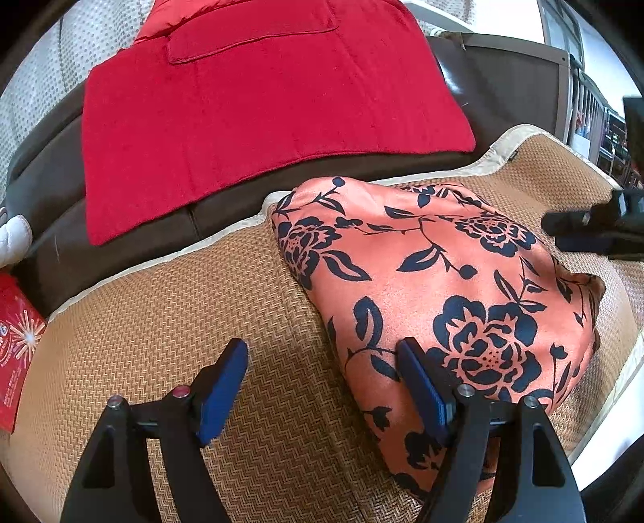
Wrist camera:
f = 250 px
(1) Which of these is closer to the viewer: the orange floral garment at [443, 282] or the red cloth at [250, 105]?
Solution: the orange floral garment
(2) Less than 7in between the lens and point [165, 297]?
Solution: no
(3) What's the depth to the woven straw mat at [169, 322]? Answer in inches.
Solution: about 8.9in
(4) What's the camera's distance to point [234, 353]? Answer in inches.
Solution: about 3.9in
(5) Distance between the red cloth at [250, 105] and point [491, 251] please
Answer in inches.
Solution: about 16.6in
